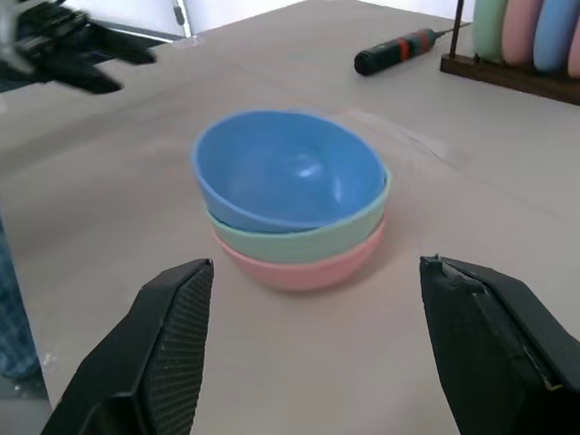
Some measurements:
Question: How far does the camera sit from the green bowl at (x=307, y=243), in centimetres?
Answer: 24 cm

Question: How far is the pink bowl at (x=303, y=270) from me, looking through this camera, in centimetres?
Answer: 26 cm

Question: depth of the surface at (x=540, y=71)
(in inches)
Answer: 20 in

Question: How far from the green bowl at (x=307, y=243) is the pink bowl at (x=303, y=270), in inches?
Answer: 1 in

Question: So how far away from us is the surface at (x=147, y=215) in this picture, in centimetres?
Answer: 39 cm

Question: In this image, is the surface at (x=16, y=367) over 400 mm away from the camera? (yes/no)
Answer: yes

